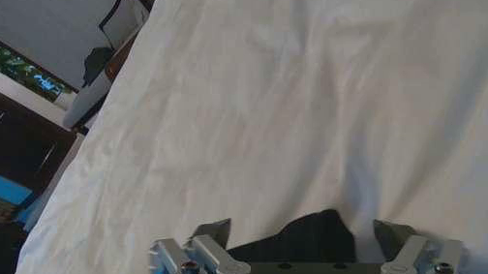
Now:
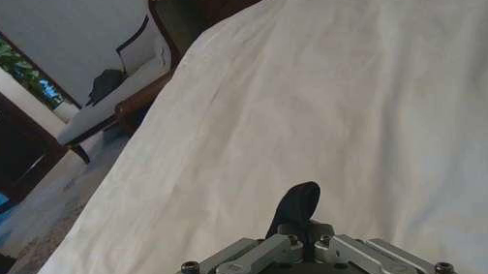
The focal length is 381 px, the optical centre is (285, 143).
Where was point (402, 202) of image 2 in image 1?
[310, 7]
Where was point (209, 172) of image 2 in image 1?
[176, 60]
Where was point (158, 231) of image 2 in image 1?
[140, 111]
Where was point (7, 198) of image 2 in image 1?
[30, 191]
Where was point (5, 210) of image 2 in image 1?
[32, 201]
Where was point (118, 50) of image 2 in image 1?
[101, 27]
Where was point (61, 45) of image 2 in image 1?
[45, 33]
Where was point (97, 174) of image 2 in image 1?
hidden
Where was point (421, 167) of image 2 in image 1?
out of view
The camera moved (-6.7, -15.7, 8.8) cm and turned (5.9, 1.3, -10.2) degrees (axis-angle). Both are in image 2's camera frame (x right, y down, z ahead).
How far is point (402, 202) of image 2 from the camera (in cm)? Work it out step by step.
In image 1: (310, 7)
Lens distortion: small
Corrected for the turn = (310, 7) rotated by (-5.9, -1.3, 10.2) degrees = (320, 55)
Disparity in y = 55 - 202 = -147 px
Pixels from centre = 55 - 143 = -88 px
Depth = (focal length * move down - pixels from centre * move ahead) / disparity = (381 * (-15.7) - (-88) * 8.8) / (-147) = (-5981.7 - (-774.4)) / (-147) = -5207.3 / (-147) = 35.4 cm
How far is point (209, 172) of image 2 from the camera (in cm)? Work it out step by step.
In image 1: (176, 60)
Lens distortion: small
Corrected for the turn = (176, 60) rotated by (-5.9, -1.3, 10.2) degrees = (182, 81)
Disparity in y = 81 - 172 = -91 px
Pixels from centre = 81 - 143 = -62 px
Depth = (focal length * move down - pixels from centre * move ahead) / disparity = (381 * (-15.7) - (-62) * 8.8) / (-91) = (-5981.7 - (-545.6)) / (-91) = -5436.1 / (-91) = 59.7 cm
